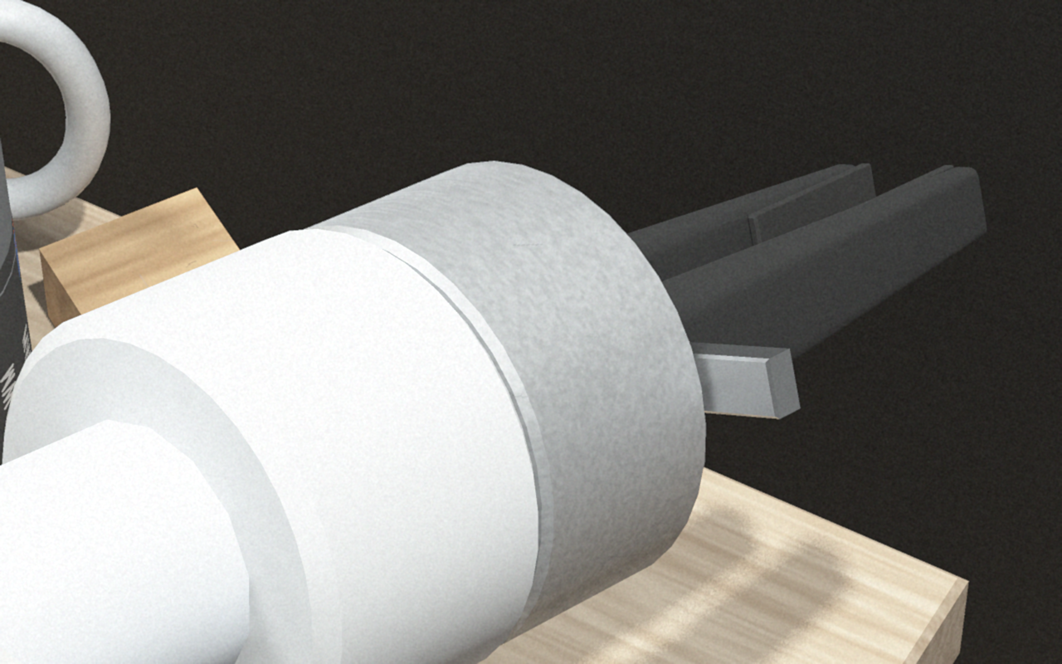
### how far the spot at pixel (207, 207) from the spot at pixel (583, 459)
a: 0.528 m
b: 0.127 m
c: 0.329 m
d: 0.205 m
c

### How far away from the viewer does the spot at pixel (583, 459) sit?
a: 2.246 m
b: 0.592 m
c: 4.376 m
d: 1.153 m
b

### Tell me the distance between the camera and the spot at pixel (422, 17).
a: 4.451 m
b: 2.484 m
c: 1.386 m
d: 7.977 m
c

